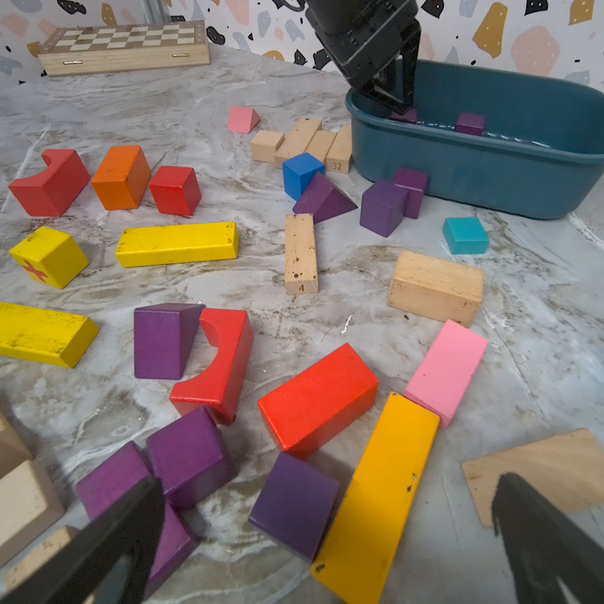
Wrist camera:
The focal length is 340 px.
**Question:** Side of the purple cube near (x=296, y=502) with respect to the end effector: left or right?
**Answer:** The side of the gripper that the purple cube near (x=296, y=502) is on is the left.

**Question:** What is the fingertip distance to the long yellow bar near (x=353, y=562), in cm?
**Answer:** The gap from the gripper tips to the long yellow bar near (x=353, y=562) is around 7.5 cm.

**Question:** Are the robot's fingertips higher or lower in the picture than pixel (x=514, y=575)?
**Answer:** In the picture, the robot's fingertips appear higher than pixel (x=514, y=575).

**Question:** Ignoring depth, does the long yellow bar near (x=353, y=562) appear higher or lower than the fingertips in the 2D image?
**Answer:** The long yellow bar near (x=353, y=562) is lower in the 2D image.

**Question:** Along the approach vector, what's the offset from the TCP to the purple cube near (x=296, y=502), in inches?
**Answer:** Projected onto the approach axis, the distance from the fingertips to the purple cube near (x=296, y=502) comes to 1.3 in.

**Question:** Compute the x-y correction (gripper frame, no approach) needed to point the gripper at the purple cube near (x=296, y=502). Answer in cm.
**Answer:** The alignment correction needed for the purple cube near (x=296, y=502) in the gripper's frame is 1.6 cm to the left and 5.1 cm down.

